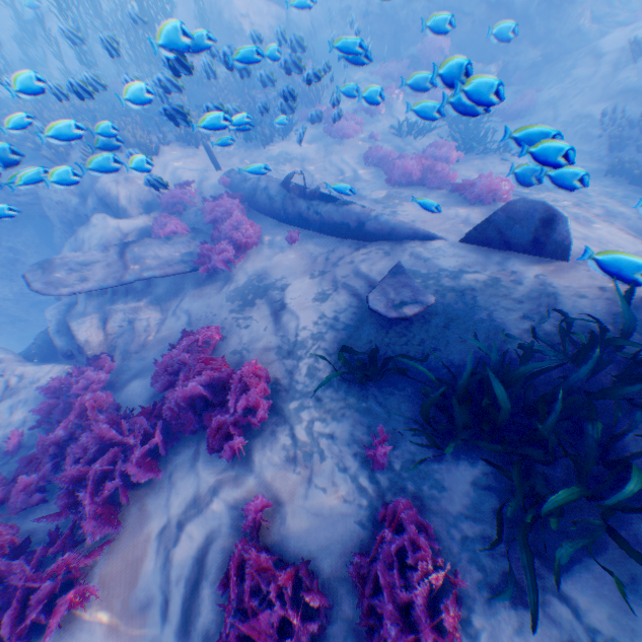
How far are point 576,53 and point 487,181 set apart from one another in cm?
1068

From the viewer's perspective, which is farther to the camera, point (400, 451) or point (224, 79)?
point (224, 79)

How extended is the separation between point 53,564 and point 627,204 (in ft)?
45.7

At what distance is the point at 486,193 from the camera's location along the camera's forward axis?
8.53 meters

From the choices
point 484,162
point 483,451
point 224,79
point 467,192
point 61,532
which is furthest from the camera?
point 224,79

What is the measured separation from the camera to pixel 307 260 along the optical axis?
776 centimetres

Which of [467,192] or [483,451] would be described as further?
[467,192]

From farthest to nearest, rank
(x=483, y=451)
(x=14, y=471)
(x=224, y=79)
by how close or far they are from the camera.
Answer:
(x=224, y=79), (x=14, y=471), (x=483, y=451)

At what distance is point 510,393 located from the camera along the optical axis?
13.4 feet

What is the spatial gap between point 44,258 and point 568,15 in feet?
78.8

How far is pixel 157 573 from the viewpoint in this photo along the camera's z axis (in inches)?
146

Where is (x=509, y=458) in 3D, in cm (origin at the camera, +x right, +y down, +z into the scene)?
(207, 152, 358)

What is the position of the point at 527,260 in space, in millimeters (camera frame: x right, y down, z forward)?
(3551, -1045, 5594)

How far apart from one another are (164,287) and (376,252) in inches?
226

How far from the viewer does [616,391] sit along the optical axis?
10.4 feet

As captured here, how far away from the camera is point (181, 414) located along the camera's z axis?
488 cm

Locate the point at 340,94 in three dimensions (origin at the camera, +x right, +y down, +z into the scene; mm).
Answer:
(454, -5362, 7706)

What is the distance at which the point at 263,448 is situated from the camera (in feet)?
14.5

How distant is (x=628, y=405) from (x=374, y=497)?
9.49ft

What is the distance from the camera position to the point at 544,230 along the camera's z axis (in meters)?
5.40

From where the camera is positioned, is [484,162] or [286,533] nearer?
[286,533]

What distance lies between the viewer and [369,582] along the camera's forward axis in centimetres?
316

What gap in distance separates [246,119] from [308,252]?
3067mm
